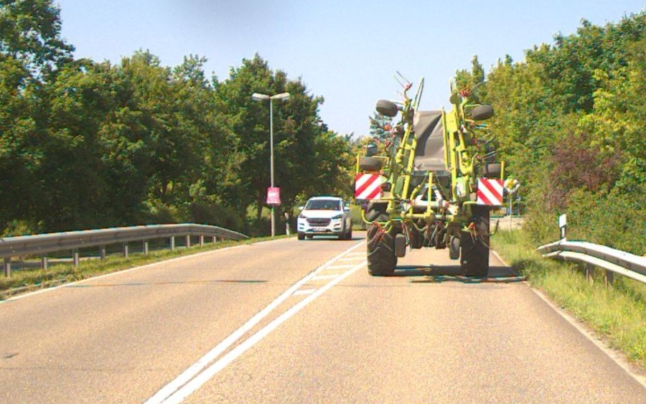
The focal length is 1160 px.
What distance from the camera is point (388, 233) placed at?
20058mm

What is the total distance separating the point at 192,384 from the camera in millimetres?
9016

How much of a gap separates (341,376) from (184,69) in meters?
53.9

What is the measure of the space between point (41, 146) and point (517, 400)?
31.1 meters

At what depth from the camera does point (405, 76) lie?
20.1 m

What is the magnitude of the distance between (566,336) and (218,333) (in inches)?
144

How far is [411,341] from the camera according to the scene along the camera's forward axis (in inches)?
461

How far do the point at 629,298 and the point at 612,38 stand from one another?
1399 inches

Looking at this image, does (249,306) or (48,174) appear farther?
(48,174)

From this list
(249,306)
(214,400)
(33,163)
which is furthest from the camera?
(33,163)

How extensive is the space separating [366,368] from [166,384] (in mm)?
1755

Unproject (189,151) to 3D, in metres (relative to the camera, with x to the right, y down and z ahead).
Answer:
(-6.39, -2.36, 56.92)

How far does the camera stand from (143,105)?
51.3 metres

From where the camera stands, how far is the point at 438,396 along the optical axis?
8374 mm

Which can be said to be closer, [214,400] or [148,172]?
[214,400]

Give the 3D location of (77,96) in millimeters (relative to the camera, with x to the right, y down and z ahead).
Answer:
(-8360, -3437, 40506)

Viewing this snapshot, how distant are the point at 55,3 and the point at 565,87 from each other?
20.2 m

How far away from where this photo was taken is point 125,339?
11.8 metres

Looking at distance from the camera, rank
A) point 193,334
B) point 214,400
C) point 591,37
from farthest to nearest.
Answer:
1. point 591,37
2. point 193,334
3. point 214,400

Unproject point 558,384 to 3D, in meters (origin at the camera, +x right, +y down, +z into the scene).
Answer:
(1.81, 1.34, 8.80)

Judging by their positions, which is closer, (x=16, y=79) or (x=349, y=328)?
(x=349, y=328)

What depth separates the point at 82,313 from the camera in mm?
14592

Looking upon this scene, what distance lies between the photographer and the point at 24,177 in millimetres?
38017
